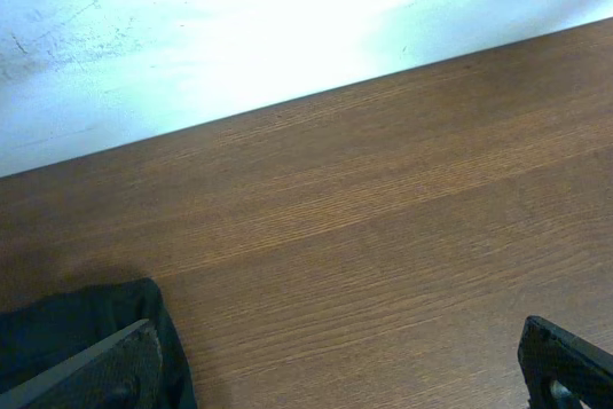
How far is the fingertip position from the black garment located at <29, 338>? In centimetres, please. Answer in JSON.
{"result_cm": 34.0}
